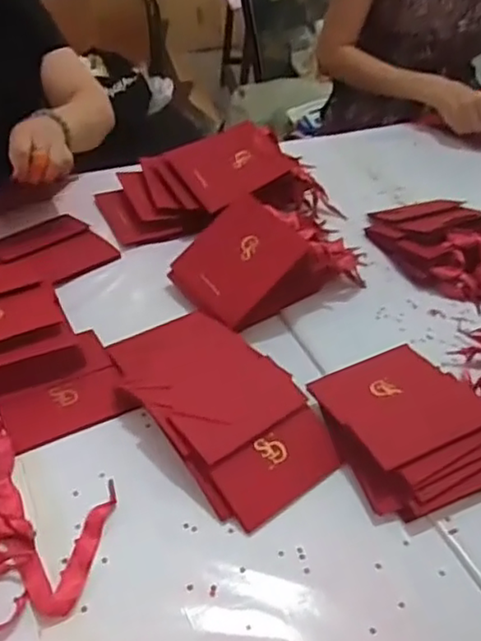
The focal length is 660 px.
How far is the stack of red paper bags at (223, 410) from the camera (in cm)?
70.7
